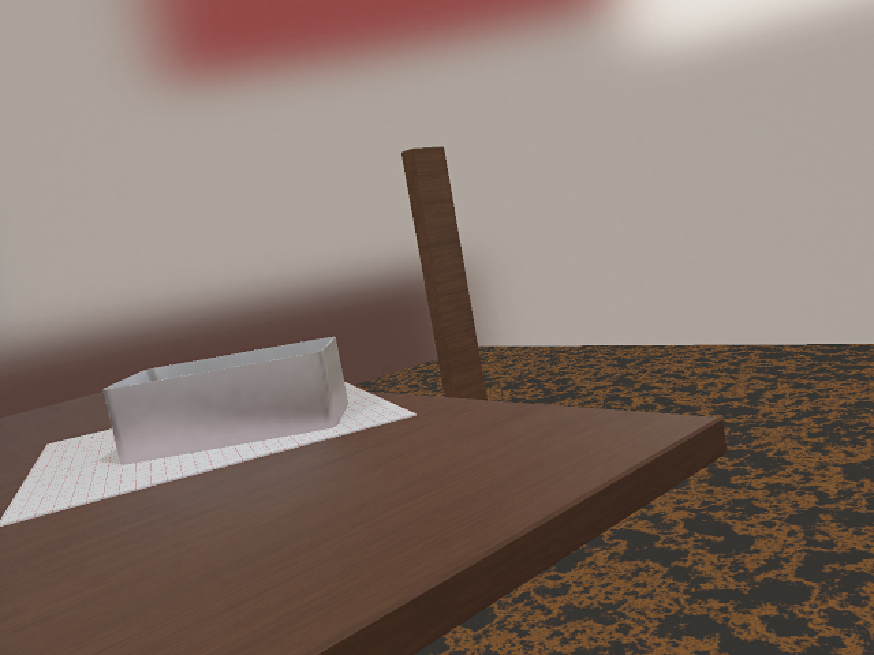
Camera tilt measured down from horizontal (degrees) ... 7 deg
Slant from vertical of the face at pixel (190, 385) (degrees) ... 0 deg
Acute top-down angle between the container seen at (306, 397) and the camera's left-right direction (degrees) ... 1 deg
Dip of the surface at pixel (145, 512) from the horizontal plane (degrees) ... 0 deg
